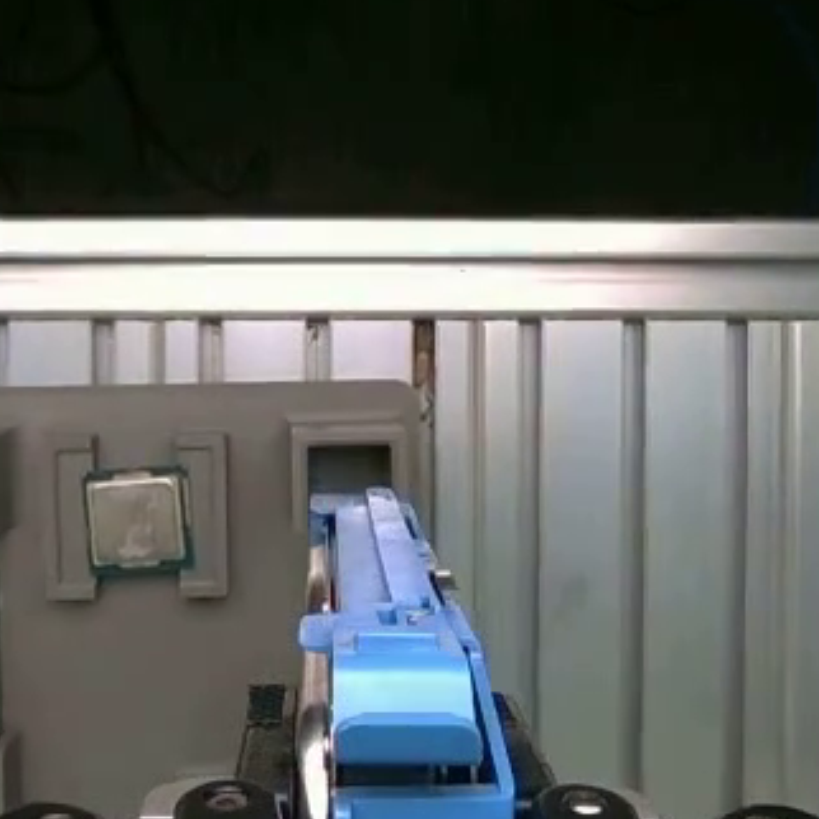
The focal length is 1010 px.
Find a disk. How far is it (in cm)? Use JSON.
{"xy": [392, 736], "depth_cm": 11.8}
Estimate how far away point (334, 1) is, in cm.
121.0
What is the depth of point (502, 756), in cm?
12.2
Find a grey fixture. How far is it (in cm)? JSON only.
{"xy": [128, 660], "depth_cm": 36.9}
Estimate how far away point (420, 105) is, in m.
1.22
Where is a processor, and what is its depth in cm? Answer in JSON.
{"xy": [138, 520], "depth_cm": 35.7}
